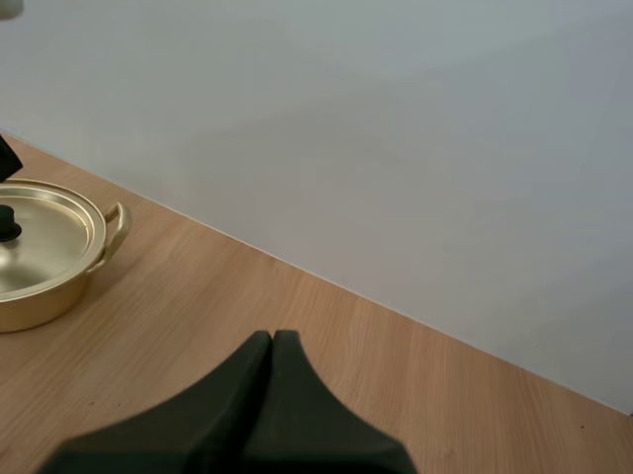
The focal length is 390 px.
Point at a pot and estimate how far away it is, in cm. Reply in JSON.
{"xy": [40, 272], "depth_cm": 33.6}
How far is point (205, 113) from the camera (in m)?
0.442
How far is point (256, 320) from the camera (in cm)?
45.2
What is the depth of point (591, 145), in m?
0.349
